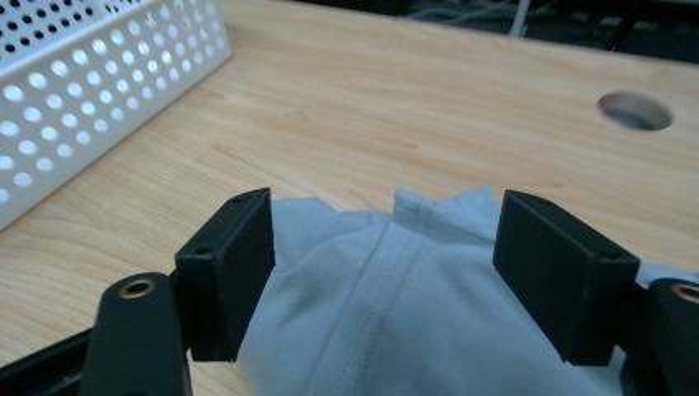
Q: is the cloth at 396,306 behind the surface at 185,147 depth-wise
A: No
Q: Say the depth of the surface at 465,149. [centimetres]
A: 25.8
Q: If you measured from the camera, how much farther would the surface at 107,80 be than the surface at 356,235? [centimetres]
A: 8.9
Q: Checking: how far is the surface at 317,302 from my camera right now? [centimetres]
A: 14.3
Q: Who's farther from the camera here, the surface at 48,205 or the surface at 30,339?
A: surface at 48,205
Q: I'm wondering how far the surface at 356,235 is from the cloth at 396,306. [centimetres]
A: 4.0
